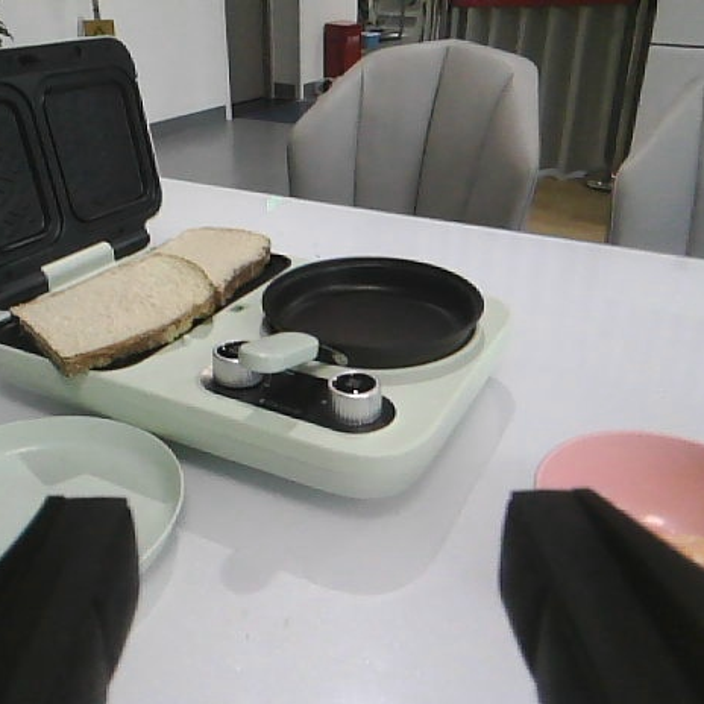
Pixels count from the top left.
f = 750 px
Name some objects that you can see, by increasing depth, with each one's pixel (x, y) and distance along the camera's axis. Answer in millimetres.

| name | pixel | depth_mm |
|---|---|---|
| bread slice | [140, 305] | 549 |
| black frying pan | [377, 313] | 588 |
| bread slice | [231, 258] | 638 |
| gray chair | [448, 129] | 1385 |

